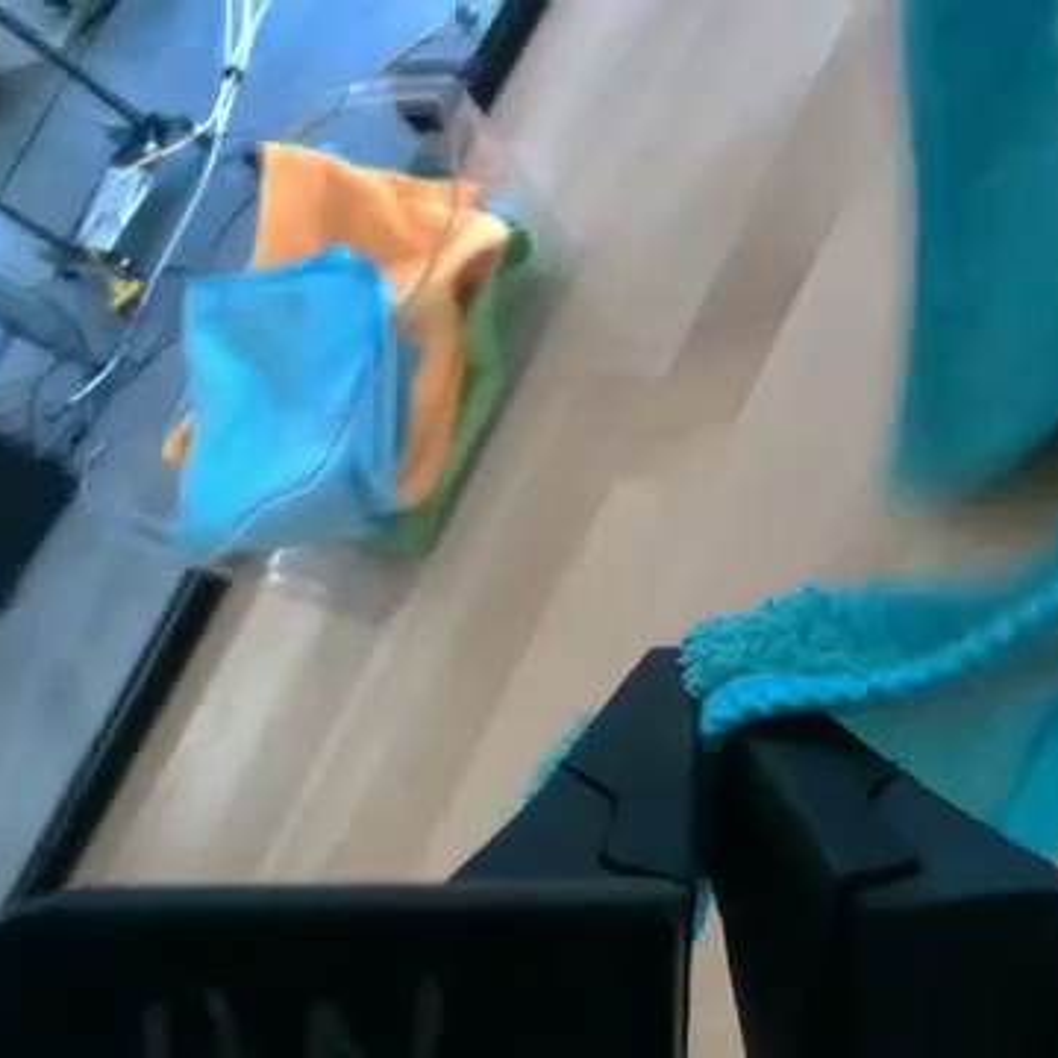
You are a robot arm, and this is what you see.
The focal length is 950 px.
- To grasp the blue towel at (295, 368), what opening width is needed? Report lengths in millimeters.
- My estimate is 106 millimeters.
- what is distance of the blue towel at (295, 368) to the camera
Report lengths in millimeters.
- I'd say 471 millimeters.
